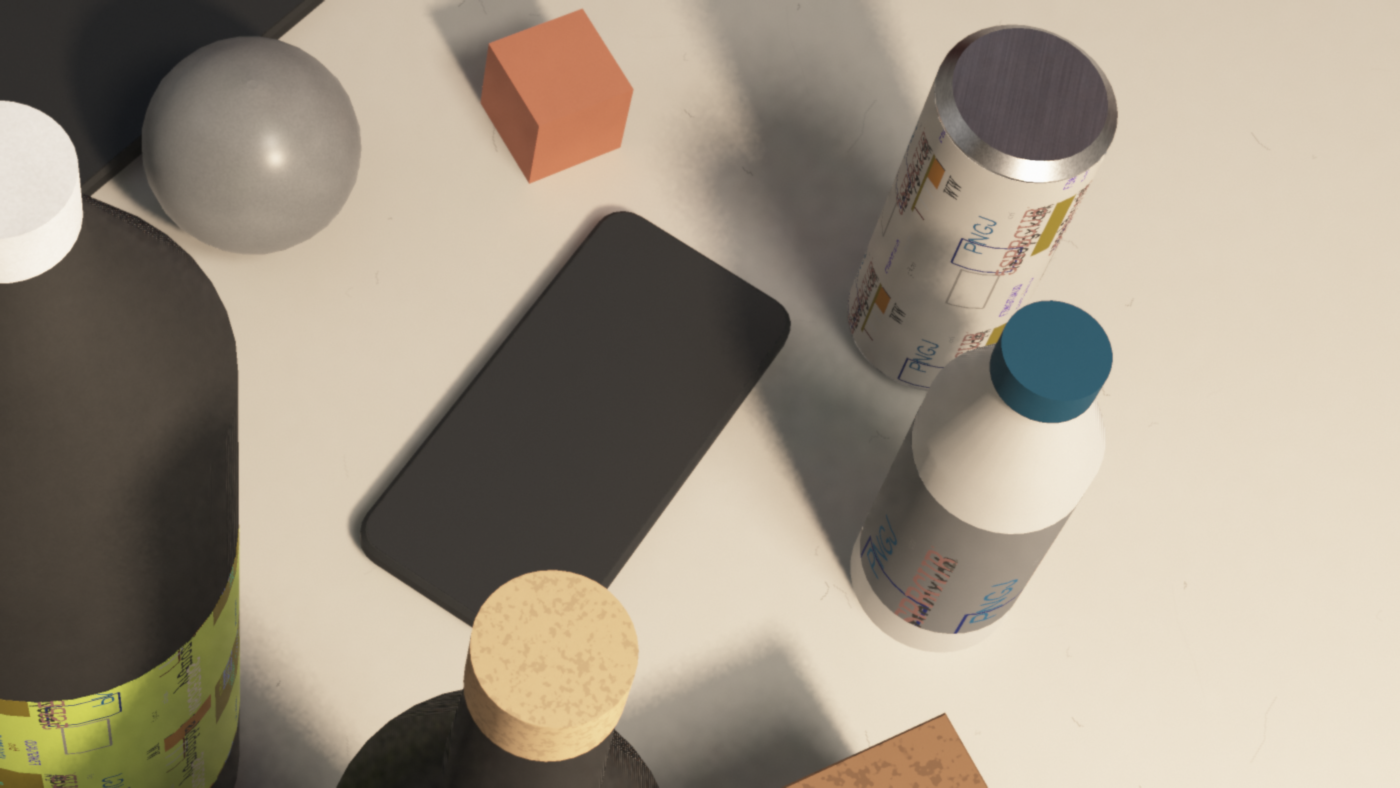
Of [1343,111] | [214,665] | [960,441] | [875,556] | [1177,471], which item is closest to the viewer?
[214,665]

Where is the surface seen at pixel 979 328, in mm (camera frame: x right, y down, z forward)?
(85, -20, 822)

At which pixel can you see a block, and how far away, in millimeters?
[555, 95], 852 millimeters

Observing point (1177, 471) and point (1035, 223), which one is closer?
point (1035, 223)

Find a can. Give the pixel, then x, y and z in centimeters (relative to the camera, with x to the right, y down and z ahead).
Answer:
[980, 198], at (7.9, -5.5, 75.9)

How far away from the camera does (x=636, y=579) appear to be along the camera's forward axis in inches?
32.12

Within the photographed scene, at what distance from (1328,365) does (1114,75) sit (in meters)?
0.127

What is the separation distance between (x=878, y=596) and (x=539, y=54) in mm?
205

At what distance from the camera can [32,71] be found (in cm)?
85.8

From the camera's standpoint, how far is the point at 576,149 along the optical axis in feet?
2.861

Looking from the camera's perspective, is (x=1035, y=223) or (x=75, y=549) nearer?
(x=75, y=549)

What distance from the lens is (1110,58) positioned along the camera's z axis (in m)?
0.935

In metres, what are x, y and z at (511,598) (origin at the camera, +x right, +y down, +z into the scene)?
(-0.034, 0.036, 0.480)

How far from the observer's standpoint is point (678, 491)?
2.729 feet

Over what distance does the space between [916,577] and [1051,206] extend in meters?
0.114

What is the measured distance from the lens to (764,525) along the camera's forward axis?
83.1 centimetres

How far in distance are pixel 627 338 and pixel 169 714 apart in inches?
9.53

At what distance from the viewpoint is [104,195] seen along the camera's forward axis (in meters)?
0.850

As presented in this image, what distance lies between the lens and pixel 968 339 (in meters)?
0.827
